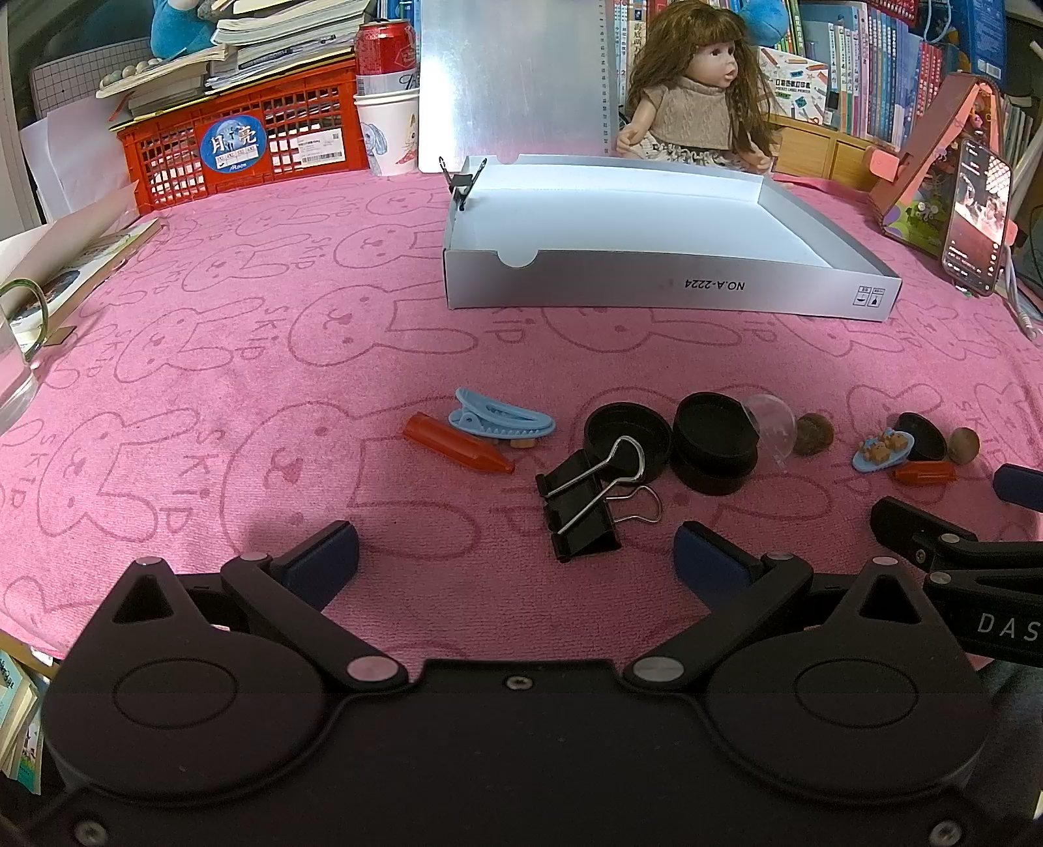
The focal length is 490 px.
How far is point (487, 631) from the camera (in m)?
0.133
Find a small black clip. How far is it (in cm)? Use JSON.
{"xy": [461, 183], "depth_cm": 32.9}
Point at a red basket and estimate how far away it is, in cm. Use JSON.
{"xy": [242, 147], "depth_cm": 48.2}
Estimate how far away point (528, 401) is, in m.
0.204
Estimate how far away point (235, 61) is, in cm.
39.4
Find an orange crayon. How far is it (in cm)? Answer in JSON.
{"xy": [457, 445], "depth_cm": 17.4}
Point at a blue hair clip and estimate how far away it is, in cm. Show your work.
Pixel: (500, 419)
Endpoints: (460, 409), (544, 436)
Size in the image = √((544 − 460)² + (436 − 409)²) = 88 px
Physical size ≈ 3.3 cm
Distance from the camera = focal length × physical size / size in the image = 490 × 3.3 / 88 = 18.4 cm
